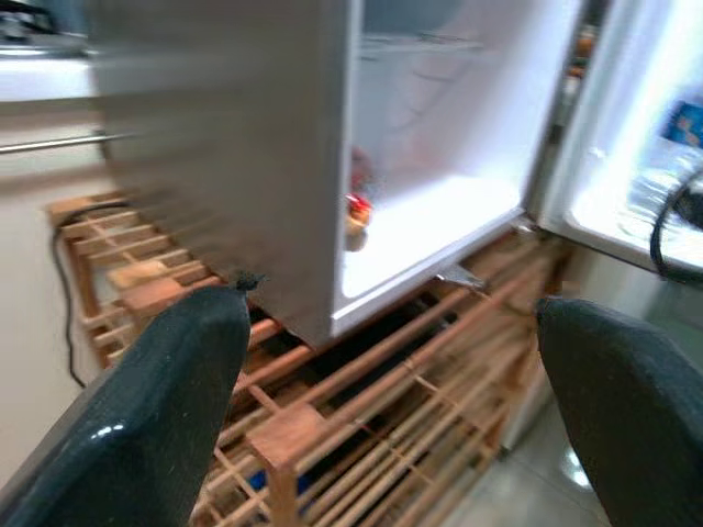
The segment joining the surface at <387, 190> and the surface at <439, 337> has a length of 251 mm.
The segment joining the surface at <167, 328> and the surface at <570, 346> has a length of 75 mm.
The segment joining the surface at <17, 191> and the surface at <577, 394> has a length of 667 mm.
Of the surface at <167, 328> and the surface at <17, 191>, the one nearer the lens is the surface at <167, 328>.
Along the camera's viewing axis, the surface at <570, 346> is 88 mm out.
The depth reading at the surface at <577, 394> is 87 mm.
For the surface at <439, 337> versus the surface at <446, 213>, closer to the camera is the surface at <439, 337>.
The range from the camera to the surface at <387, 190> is 615 mm.
